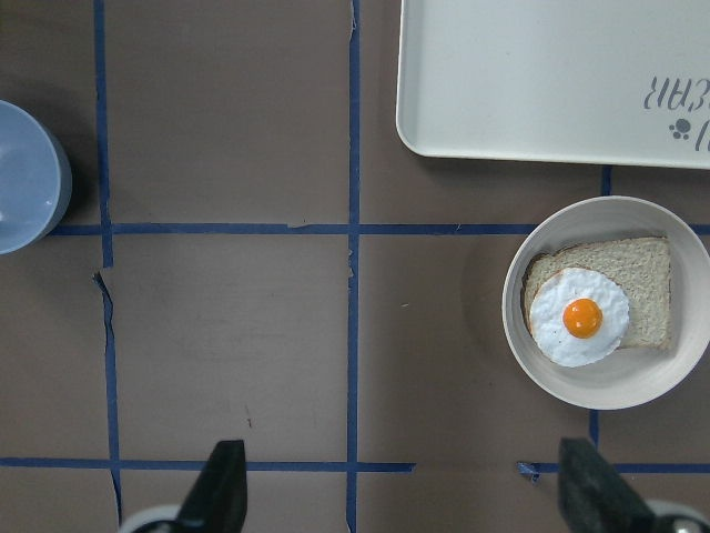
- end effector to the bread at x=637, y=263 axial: 32.1 cm.
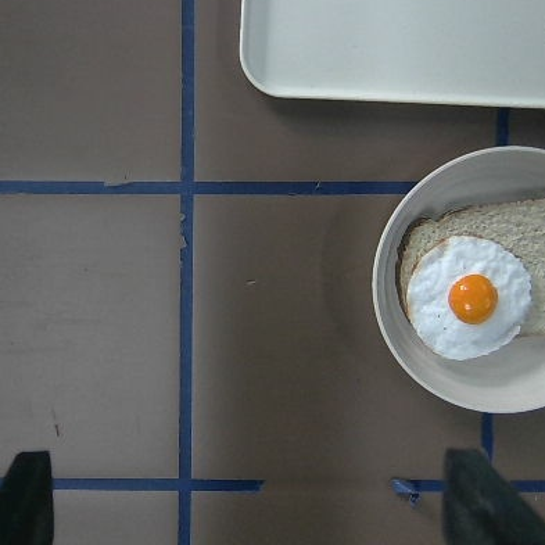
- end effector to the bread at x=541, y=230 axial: 32.1 cm.
